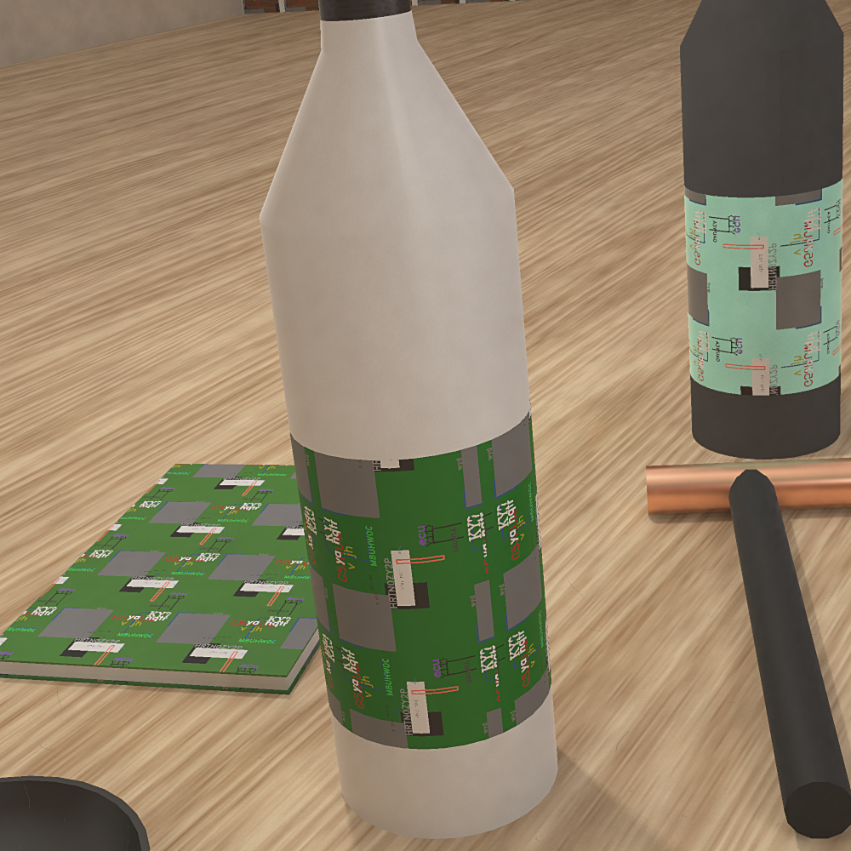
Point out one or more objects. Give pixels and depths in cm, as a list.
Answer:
- book (182, 591): 71.6 cm

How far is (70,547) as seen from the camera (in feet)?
2.64

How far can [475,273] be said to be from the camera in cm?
46.0

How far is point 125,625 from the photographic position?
689mm

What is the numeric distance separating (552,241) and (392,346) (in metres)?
0.90

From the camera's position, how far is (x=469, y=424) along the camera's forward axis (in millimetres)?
474

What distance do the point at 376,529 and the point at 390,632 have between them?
0.04m

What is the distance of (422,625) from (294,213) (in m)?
0.15

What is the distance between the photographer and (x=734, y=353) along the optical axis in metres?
0.81

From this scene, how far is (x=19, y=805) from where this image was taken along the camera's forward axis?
1.777 feet

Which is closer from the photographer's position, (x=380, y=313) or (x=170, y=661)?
(x=380, y=313)

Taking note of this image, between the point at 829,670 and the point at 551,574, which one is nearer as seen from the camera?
the point at 829,670

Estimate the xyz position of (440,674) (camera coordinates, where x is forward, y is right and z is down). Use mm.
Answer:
(503, 5, 89)

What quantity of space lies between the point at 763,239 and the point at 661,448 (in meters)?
0.15

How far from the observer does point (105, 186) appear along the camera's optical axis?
1.82 meters

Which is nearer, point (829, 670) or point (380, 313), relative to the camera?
point (380, 313)

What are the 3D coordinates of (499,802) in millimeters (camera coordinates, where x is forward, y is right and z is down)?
(529, 28, 141)

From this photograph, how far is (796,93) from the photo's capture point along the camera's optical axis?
745 millimetres
